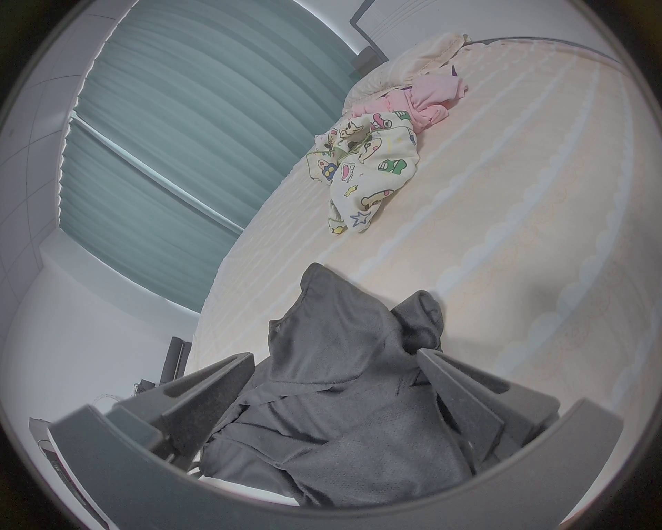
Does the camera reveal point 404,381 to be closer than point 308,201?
Yes

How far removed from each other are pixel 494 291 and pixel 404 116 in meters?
0.277

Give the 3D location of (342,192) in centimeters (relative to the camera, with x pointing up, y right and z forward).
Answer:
(10.4, 1.7, 24.7)

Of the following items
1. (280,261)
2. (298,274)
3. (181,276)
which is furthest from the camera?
(181,276)

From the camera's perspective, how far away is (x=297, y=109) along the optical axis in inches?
45.41

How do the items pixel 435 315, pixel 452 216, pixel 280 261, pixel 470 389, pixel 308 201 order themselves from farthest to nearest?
pixel 308 201
pixel 280 261
pixel 452 216
pixel 435 315
pixel 470 389

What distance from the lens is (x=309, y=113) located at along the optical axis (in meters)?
1.190

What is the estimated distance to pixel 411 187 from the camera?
0.215 m

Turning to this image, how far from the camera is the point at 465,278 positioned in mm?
123

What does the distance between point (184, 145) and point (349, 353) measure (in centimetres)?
186.1

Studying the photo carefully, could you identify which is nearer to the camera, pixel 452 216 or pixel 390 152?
pixel 452 216

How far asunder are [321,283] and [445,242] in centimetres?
15.7

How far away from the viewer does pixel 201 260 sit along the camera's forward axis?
5.690ft

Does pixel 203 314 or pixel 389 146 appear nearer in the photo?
pixel 389 146

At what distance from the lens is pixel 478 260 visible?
12.1 centimetres

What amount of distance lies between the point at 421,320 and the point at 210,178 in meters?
1.810

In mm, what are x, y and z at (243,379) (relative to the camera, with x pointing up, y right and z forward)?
(-59, -45, 76)

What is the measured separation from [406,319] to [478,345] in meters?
0.056

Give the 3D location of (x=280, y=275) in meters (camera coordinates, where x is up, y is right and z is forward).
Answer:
(-0.022, -0.107, 0.370)

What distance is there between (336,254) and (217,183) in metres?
1.640

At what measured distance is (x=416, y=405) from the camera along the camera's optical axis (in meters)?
0.093

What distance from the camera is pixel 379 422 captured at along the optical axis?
0.103 m

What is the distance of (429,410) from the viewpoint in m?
0.086
